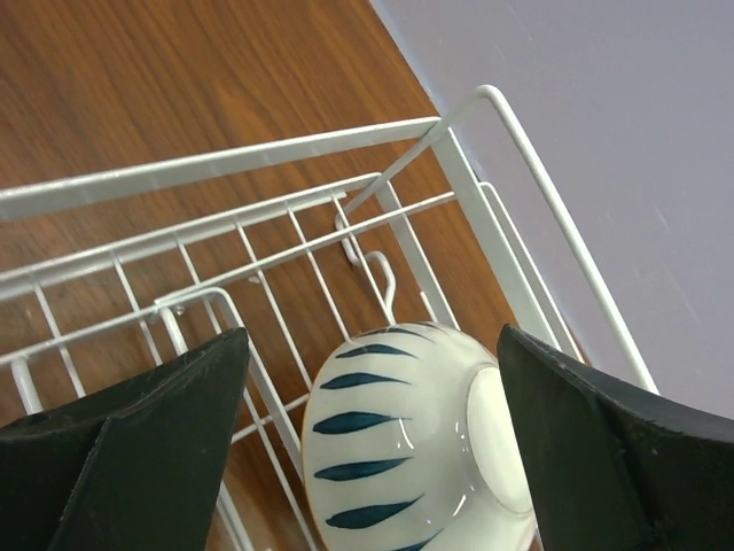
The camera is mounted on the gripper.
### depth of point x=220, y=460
Close to 12.3 centimeters.

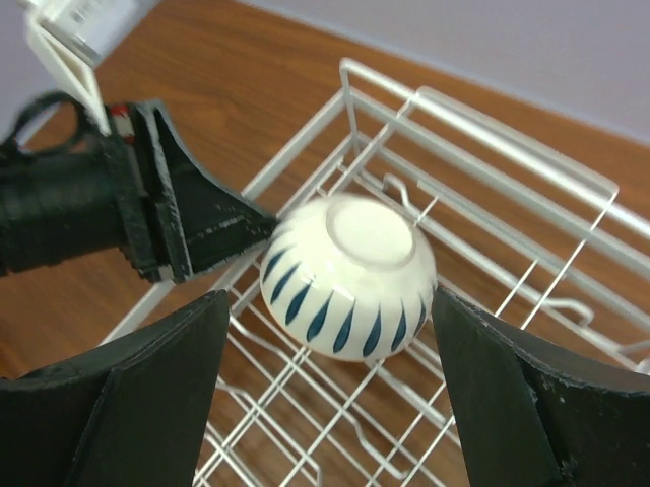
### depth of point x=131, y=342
Close to 9.3 centimeters.

